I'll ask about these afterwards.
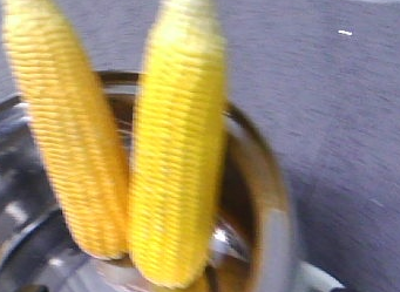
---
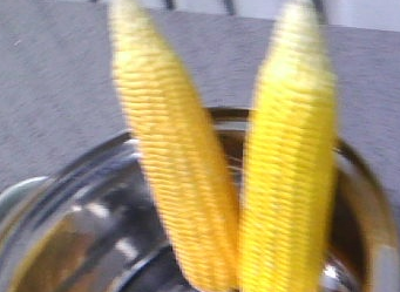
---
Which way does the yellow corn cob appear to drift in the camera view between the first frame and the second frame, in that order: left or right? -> right
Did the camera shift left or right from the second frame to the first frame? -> right
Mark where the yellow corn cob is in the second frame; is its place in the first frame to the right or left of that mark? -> left
